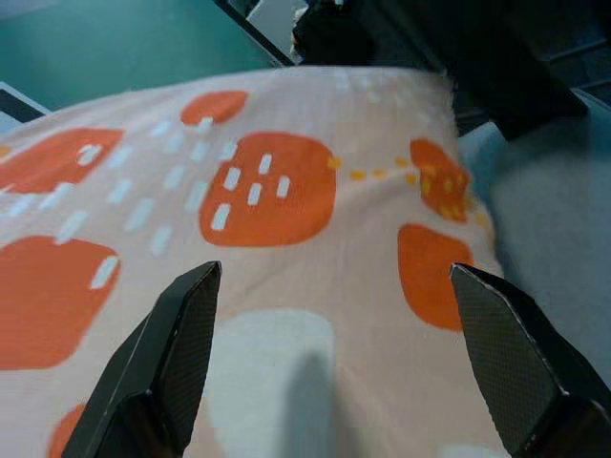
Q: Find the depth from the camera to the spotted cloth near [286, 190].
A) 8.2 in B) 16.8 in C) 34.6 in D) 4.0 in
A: A)
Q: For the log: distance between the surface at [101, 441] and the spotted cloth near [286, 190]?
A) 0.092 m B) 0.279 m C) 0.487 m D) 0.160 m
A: D)
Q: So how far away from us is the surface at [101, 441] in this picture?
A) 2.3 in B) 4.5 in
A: A)
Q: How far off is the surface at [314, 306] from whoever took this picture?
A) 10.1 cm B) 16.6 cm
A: B)
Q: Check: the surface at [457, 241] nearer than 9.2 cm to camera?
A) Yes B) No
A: B)
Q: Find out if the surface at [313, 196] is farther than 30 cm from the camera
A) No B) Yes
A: A)
